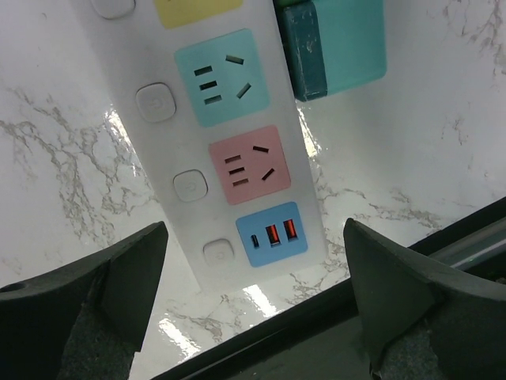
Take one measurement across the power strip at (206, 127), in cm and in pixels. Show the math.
True size: about 7.6 cm
Edge pixels: (136, 150), (294, 100)
Apparent size = sqrt((294 - 136)^2 + (150 - 100)^2) = 166 px
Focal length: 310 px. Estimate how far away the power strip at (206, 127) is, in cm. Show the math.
Distance = focal length * true size / apparent size = 310 * 7.6 / 166 = 14.2 cm
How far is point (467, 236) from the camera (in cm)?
23.1
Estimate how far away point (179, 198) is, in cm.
15.4
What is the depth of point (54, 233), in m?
0.19
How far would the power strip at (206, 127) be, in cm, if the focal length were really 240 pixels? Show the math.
Distance = focal length * true size / apparent size = 240 * 7.6 / 166 = 11.0 cm
